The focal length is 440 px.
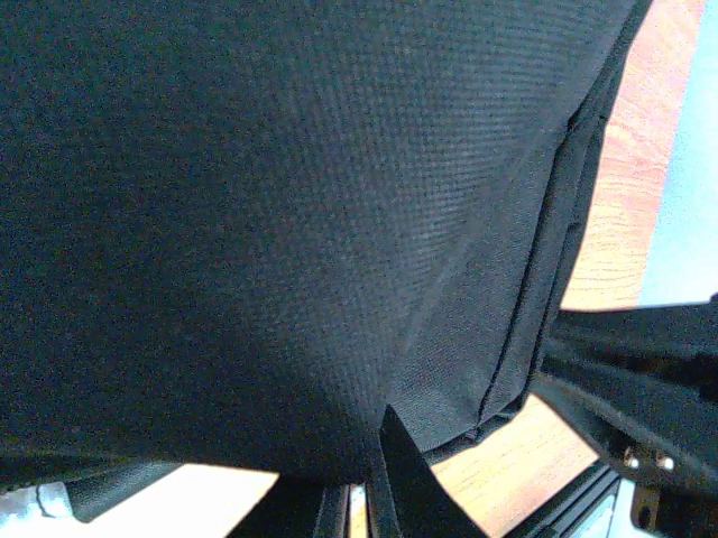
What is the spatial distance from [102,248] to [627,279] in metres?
0.482

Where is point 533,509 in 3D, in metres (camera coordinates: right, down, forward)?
(0.158, 0.210, 0.383)

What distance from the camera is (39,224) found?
0.206ft

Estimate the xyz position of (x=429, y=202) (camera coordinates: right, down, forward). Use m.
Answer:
(0.015, -0.014, 0.088)

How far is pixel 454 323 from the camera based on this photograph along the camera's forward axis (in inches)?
4.95

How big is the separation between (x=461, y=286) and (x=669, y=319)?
71 millimetres

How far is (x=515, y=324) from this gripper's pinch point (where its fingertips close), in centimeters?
7.9

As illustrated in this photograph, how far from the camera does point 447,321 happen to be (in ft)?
0.402

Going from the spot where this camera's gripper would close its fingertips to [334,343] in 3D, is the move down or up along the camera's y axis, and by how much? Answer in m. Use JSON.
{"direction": "up", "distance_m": 0.022}

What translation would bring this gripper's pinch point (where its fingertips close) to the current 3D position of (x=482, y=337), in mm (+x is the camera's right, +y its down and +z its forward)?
(40, -13, 45)

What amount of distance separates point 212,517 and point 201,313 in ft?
0.422

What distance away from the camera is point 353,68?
70 mm

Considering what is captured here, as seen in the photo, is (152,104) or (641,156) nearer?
(152,104)

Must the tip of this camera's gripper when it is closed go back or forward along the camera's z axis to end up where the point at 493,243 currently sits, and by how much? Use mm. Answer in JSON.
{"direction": "forward", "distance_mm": 35}

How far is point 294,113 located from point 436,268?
0.048m

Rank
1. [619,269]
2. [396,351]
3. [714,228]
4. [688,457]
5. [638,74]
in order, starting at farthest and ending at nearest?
[714,228] > [619,269] > [638,74] > [688,457] > [396,351]

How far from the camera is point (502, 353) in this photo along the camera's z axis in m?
0.152

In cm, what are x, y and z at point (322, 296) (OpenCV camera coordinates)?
(-0.6, 0.4, 7.6)

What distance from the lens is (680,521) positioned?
14.6 centimetres

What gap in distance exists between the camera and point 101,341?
67 millimetres

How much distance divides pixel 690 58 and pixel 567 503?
46.1 cm

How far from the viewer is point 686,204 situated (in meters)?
0.500

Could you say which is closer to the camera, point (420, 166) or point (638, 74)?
point (420, 166)

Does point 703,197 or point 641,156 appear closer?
point 641,156

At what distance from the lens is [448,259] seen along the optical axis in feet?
0.341

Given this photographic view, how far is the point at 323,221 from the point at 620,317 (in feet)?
0.385

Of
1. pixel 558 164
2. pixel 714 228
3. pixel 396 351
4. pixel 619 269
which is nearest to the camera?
pixel 396 351
